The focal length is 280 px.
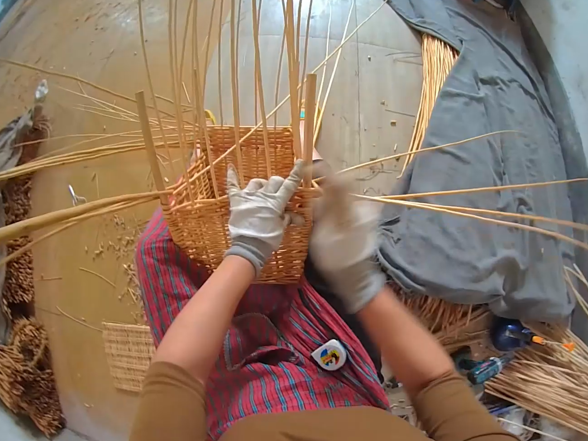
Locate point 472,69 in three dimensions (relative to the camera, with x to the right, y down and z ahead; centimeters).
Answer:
(67.3, -61.8, 81.6)

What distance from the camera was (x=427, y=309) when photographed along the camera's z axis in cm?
80.7

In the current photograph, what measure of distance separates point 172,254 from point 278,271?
22.7 centimetres

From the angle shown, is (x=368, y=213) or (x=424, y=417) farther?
(x=368, y=213)

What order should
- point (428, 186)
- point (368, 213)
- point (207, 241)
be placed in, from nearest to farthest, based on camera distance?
1. point (207, 241)
2. point (428, 186)
3. point (368, 213)

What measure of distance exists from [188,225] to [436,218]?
0.648 metres

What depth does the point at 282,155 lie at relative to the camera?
0.800 meters

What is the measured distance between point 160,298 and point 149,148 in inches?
10.44

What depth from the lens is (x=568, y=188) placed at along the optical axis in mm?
856

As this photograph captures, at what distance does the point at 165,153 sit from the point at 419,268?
87.2 centimetres

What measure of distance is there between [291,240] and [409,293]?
0.398 meters

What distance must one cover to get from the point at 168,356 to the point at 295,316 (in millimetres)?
263

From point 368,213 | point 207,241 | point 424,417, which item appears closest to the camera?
point 424,417

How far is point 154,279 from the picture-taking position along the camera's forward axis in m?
0.469

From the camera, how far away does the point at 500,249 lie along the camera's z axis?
2.227ft

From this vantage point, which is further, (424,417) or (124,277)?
(124,277)

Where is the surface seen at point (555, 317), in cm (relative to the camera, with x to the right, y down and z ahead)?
(98.3, 36.4, 66.1)

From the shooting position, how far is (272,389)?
0.386 m

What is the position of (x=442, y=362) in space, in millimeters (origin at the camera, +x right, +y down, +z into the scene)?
(200, 196, 309)

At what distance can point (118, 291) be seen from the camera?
2.700 ft

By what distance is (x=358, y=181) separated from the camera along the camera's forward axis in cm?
89.1

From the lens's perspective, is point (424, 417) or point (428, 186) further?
point (428, 186)

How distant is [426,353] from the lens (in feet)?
1.032
